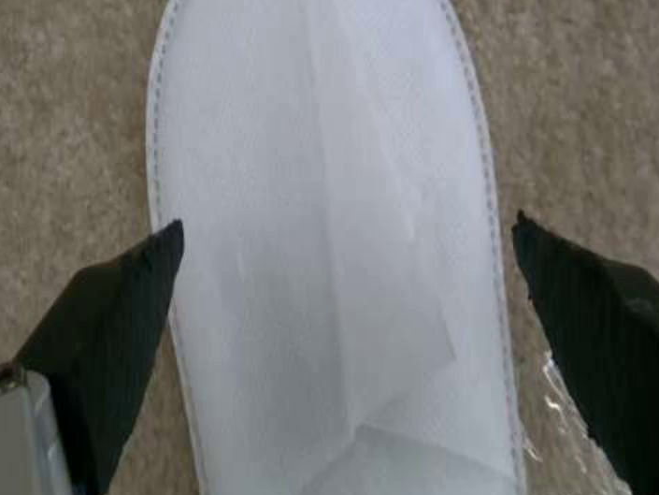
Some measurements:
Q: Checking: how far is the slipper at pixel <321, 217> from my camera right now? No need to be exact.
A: 16 cm
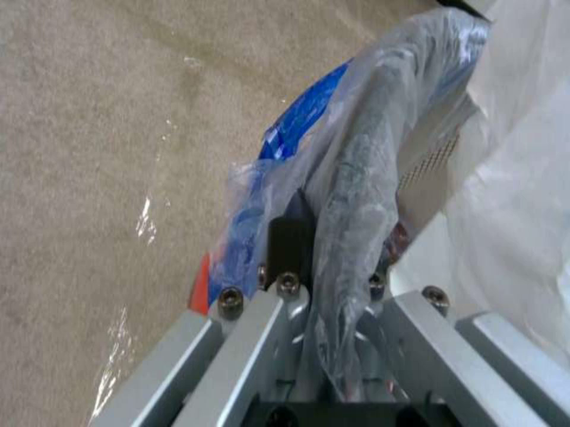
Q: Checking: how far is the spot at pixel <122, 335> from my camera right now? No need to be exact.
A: 44 cm
